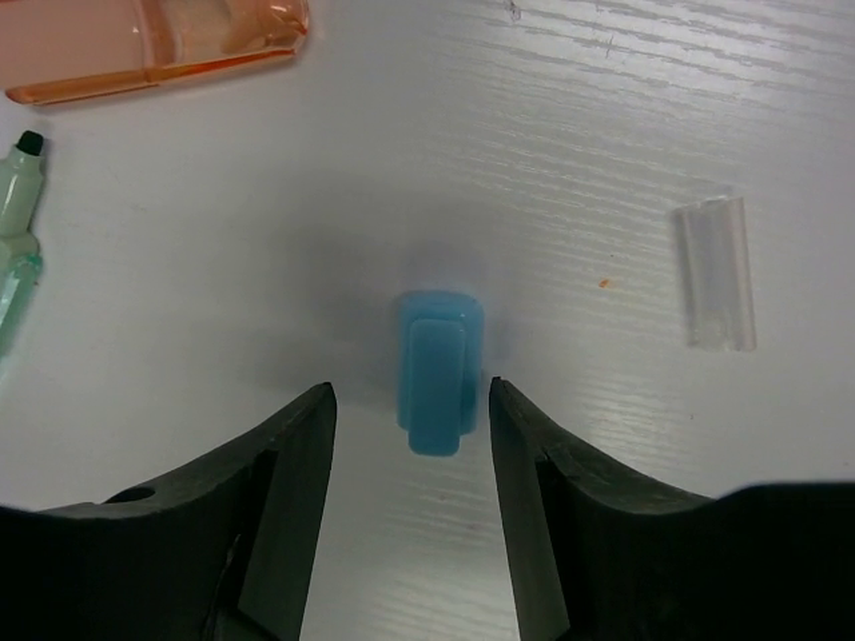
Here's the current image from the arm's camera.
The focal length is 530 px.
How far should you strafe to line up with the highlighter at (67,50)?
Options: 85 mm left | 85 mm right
85 mm left
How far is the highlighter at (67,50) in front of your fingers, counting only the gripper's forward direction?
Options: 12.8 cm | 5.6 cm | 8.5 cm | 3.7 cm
5.6 cm
